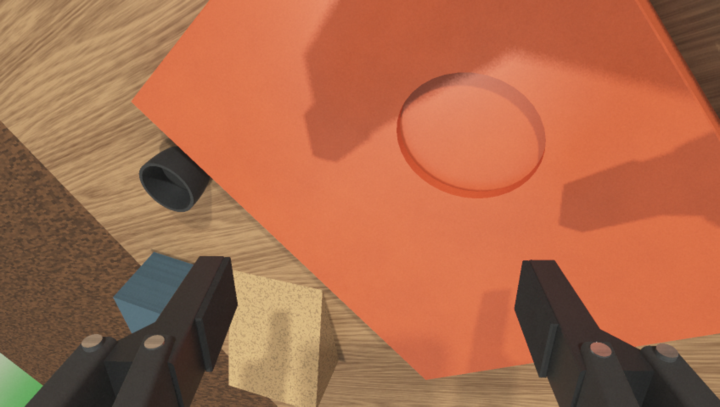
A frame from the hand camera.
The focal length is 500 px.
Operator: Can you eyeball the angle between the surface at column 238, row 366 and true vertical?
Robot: 62°.
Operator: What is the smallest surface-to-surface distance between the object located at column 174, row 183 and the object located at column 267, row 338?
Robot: 6.4 cm.
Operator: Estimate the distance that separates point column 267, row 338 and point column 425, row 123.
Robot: 19.7 cm.
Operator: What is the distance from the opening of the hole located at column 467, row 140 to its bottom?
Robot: 0.4 cm.
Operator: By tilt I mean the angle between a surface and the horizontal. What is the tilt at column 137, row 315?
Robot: 0°.
